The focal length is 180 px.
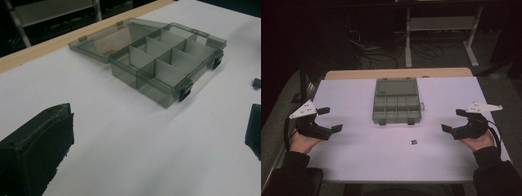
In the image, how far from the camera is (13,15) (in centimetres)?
141.0

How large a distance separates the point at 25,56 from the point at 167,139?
34.9 centimetres

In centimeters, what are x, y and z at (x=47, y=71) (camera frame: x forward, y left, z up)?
(35.0, 15.7, 5.1)

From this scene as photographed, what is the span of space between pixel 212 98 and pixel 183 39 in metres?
0.14

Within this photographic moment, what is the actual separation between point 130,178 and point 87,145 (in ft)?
0.24

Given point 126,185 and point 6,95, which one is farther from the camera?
point 6,95

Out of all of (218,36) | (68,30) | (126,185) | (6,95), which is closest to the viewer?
(126,185)

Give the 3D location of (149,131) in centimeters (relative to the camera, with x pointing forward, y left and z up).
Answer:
(24.8, -2.7, -4.8)

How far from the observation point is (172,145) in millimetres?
232

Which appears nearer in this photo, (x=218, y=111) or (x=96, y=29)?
(x=218, y=111)

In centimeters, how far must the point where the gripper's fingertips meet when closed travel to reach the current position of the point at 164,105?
16.1

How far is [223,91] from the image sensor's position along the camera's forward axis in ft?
0.98

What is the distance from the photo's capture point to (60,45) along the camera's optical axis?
41.4 cm

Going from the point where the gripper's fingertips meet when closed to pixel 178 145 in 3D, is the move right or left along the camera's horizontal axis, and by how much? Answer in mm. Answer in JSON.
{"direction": "right", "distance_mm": 46}

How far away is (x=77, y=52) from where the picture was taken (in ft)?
1.28

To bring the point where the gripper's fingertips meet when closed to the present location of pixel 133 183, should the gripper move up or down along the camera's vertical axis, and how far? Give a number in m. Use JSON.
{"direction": "down", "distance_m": 0.090}

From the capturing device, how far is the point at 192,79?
28.4 cm

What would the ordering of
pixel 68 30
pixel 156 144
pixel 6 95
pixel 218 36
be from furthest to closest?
pixel 68 30, pixel 218 36, pixel 6 95, pixel 156 144

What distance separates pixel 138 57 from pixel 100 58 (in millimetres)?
70

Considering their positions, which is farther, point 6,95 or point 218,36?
point 218,36

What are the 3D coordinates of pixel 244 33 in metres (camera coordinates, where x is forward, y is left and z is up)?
(0.445, -0.302, 0.172)

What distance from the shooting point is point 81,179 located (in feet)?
0.69

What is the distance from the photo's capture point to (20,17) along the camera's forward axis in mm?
1461

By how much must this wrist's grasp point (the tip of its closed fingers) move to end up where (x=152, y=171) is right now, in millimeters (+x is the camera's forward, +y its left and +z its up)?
(98, -8, -81)

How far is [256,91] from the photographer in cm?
29.6

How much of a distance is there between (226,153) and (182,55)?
0.18 meters

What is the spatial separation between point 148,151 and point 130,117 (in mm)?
61
